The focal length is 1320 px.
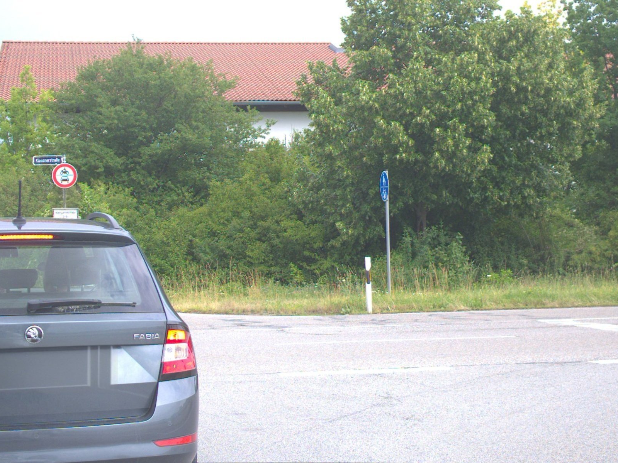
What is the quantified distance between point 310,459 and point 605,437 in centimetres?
204

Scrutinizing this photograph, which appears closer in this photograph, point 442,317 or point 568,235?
point 442,317

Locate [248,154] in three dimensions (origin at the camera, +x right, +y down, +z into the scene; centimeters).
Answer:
(-185, -235, 4045)

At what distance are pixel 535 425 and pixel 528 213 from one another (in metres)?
24.7

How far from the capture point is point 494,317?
21532mm

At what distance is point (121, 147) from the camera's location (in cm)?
3860

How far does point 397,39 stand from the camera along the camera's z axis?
33.4 metres

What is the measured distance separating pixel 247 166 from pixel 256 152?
3.35 feet

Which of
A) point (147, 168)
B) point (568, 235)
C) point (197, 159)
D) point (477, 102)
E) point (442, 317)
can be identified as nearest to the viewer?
point (442, 317)

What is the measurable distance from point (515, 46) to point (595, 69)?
8.79 metres

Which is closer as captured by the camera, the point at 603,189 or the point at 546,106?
the point at 546,106

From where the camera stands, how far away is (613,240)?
37142 mm

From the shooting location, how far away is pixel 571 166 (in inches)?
1380

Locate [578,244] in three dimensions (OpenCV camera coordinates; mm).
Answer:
(7520, 361, 37098)

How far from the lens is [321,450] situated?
8433 mm

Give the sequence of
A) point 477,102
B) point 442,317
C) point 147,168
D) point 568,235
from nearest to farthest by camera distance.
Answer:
point 442,317 → point 477,102 → point 568,235 → point 147,168

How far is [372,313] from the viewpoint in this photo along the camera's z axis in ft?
77.3

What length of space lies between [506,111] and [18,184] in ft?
45.5

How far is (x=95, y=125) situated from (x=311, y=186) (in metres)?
9.18

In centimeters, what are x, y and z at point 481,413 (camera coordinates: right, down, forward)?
(128, 134, 983)

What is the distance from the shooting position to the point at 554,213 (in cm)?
3340

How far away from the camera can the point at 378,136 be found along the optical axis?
32.2 m
